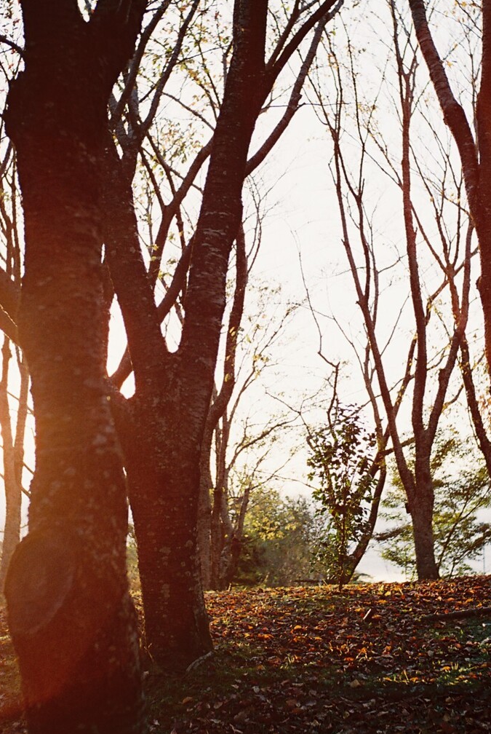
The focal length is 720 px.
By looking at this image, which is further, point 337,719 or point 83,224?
point 337,719

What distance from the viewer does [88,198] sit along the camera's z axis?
3.67 metres

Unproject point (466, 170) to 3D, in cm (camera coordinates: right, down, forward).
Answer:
(253, -225, 810)

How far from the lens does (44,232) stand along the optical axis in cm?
356

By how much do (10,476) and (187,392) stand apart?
33.4 feet

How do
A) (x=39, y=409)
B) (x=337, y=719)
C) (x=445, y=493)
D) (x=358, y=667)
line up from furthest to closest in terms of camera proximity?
(x=445, y=493) > (x=358, y=667) > (x=337, y=719) > (x=39, y=409)

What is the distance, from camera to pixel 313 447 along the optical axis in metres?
12.0

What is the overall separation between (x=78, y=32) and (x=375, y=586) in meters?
9.41

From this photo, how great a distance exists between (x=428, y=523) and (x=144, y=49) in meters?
9.75

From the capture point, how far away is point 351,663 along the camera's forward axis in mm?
6624

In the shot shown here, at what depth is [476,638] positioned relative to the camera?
22.9 feet

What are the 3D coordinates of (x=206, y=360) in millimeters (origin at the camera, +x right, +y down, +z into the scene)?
(-349, -63, 6562)

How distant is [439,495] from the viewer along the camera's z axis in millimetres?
28228

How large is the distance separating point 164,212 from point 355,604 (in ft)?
20.8

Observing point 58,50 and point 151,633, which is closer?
point 58,50

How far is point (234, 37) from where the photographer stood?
22.3 feet

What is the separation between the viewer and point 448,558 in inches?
1123

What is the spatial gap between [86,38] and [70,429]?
211 cm

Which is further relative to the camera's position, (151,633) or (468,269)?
(468,269)

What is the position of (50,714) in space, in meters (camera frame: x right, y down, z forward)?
(-0.83, 1.48, 3.22)

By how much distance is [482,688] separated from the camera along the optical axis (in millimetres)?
5779

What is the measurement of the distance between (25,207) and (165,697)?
166 inches

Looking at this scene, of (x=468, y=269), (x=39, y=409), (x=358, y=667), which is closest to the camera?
(x=39, y=409)
